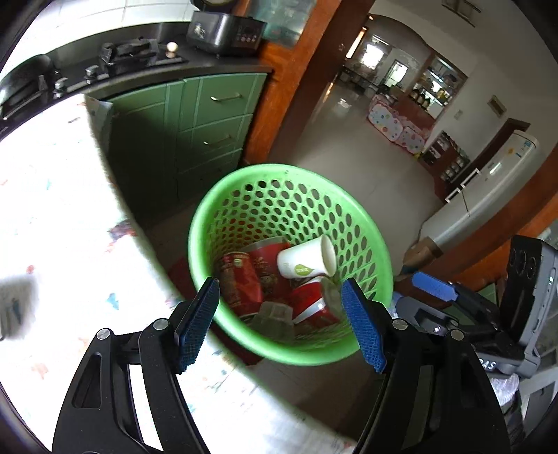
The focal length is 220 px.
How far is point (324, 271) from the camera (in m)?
0.32
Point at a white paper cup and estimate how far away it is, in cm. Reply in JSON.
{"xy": [310, 259], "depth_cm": 32.2}
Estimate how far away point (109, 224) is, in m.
0.16
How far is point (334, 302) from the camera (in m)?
0.28
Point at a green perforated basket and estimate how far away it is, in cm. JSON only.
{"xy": [258, 202], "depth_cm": 34.5}
